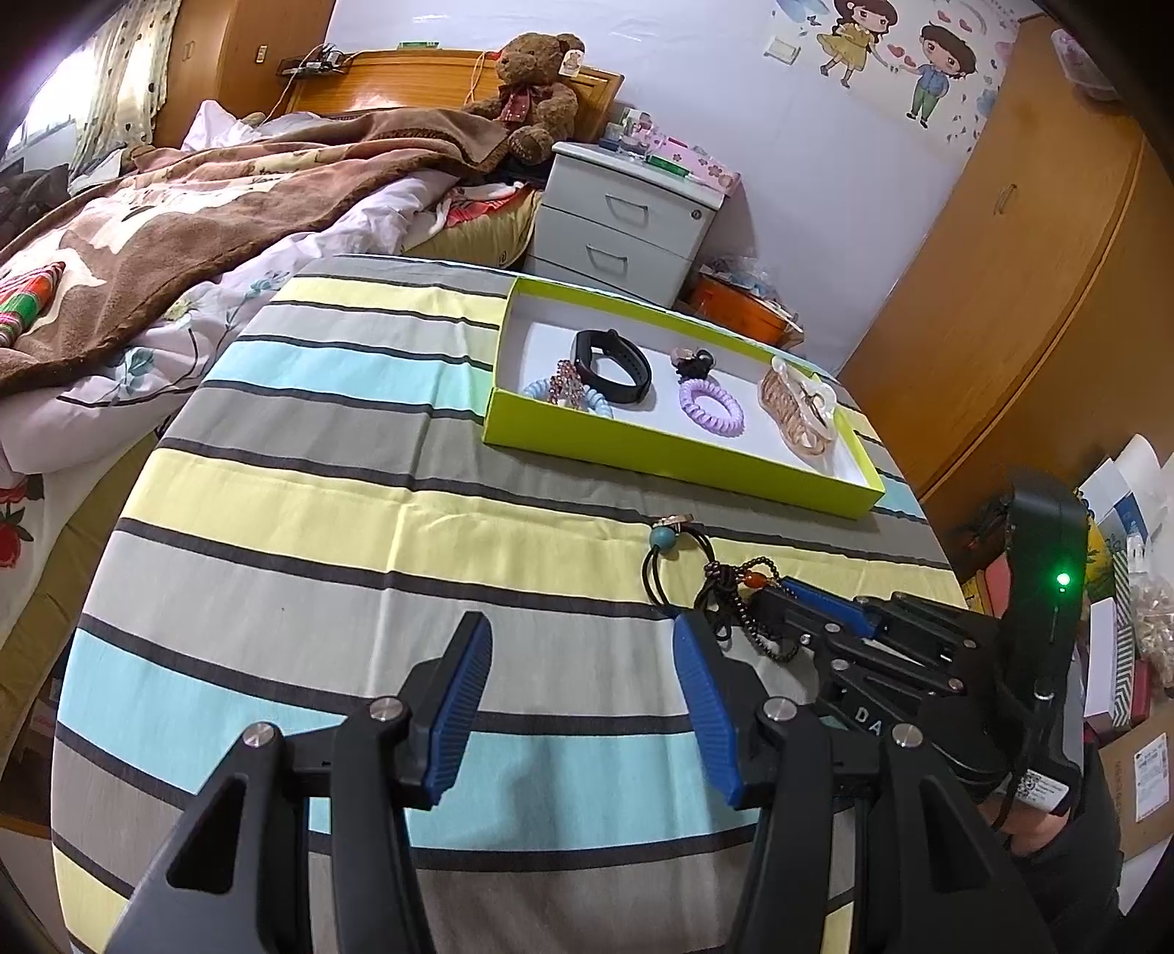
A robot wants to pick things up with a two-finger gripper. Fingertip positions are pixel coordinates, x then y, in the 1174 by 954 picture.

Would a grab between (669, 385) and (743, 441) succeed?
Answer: Yes

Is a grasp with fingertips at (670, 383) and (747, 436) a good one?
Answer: Yes

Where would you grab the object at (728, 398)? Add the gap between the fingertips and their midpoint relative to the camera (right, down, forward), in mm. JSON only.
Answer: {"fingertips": [[666, 383], [749, 437]], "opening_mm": 73, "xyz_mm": [93, -69, 313]}

